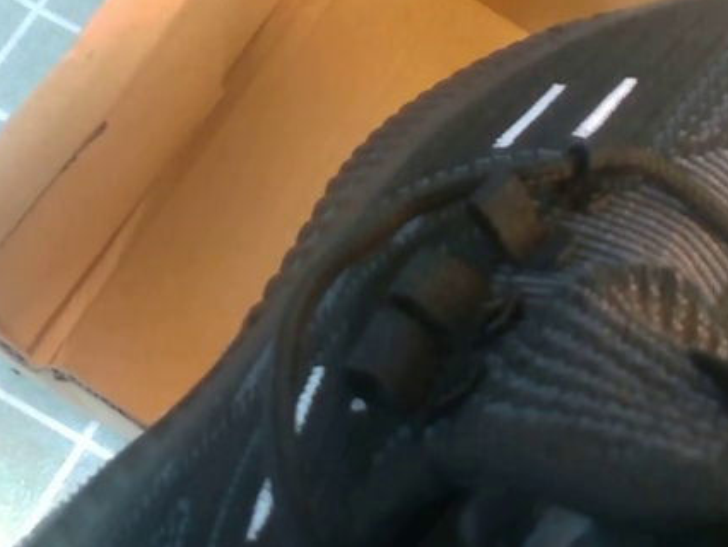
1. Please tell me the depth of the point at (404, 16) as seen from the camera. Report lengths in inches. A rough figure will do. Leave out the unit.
15
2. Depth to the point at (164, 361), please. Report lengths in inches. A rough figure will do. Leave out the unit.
14
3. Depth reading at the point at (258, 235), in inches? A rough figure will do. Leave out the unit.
14
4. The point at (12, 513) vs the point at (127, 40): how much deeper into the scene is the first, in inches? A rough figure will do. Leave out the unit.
3
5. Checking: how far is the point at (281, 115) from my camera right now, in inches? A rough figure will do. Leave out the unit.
15
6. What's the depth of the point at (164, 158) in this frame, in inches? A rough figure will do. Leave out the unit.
14
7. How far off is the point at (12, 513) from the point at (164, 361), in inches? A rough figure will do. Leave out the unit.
3
